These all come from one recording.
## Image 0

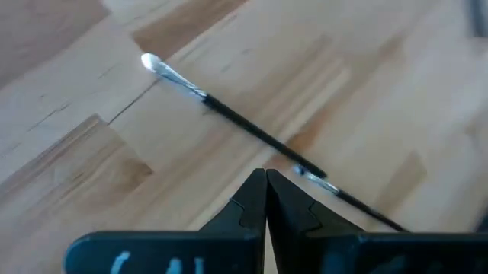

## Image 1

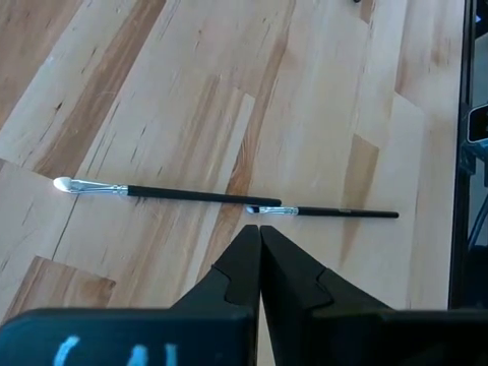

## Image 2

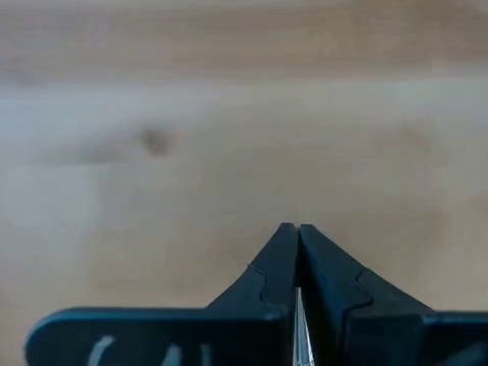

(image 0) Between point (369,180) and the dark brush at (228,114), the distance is 136mm.
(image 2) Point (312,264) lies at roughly 80mm from the camera.
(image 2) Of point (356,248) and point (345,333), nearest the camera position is point (345,333).
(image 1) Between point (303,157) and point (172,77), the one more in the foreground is point (172,77).
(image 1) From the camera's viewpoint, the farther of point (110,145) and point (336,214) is point (336,214).
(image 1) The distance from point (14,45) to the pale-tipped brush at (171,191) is 123mm.
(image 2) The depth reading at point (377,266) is 107mm.
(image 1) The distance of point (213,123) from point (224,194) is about 51mm.
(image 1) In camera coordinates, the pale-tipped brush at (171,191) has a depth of 203mm.
